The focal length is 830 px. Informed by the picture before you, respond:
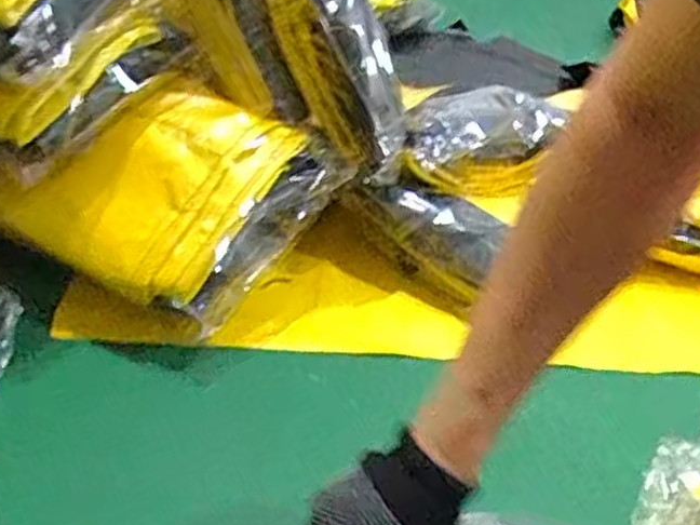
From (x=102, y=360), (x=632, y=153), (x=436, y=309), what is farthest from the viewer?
(x=436, y=309)

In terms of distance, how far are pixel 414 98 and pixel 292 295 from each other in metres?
0.280

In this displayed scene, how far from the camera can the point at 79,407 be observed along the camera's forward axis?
66.4 centimetres

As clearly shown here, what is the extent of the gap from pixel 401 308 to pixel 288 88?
0.249m

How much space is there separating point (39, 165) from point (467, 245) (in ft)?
1.369

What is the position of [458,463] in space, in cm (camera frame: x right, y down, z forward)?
(5.9, 10.9, 45.2)

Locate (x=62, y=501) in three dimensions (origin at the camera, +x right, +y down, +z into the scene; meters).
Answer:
(-0.206, 0.171, 0.588)

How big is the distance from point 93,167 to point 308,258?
0.244 meters

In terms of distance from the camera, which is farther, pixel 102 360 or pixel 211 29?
pixel 211 29

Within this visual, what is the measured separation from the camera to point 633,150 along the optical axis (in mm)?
411

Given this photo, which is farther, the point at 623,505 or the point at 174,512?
the point at 623,505

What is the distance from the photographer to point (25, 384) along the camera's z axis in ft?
2.195

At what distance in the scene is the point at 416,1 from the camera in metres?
1.787

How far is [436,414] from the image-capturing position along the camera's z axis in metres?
0.450

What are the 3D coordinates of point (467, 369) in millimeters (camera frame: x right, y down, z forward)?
(63, 58, 447)

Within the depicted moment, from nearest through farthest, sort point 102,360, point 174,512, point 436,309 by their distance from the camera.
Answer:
1. point 174,512
2. point 102,360
3. point 436,309

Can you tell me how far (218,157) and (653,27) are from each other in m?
0.447

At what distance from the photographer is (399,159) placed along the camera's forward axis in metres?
0.829

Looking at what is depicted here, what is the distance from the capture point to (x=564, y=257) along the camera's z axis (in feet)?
1.411

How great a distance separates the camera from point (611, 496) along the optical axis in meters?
0.738

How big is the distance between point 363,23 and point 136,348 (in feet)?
1.196

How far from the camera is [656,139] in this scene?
0.408m

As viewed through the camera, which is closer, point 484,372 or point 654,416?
point 484,372
